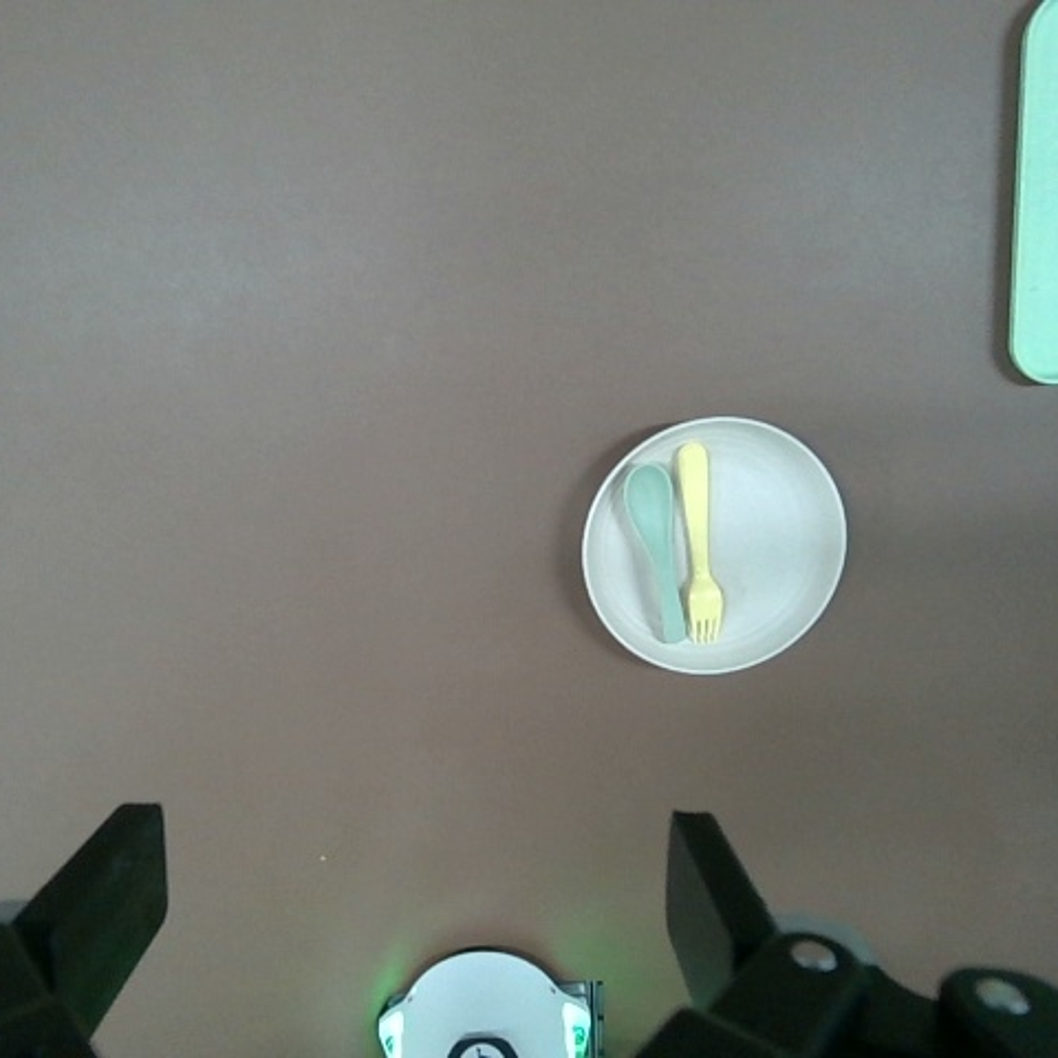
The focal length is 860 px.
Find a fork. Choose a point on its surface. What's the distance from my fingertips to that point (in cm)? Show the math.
Where the fingertips would meet: pixel (418, 861), depth ≈ 16.4 cm
Fork: pixel (693, 461), depth ≈ 63.9 cm
Ahead = object depth - fingertip depth = 63.9 - 16.4 = 47.5 cm
Right of the fingertips ≈ 17.6 cm
Down from the fingertips ≈ -12.0 cm
Total distance = sqrt(ahead^2 + right^2 + down^2) = sqrt(47.5^2 + 17.6^2 + (-12.0)^2) = 52.1 cm
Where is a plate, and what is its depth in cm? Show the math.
Position in the image: (776, 505)
Opposite edges: (583, 545), (845, 545)
Size in pixels = 845 - 583 = 262 px
True size ≈ 19.9 cm
Distance = focal length * true size / size in pixels = 860 * 19.9 / 262 = 65.3 cm
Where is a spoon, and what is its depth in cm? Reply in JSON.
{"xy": [649, 490], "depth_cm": 64.0}
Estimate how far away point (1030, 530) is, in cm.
66.2
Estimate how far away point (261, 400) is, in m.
0.636
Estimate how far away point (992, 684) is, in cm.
69.2
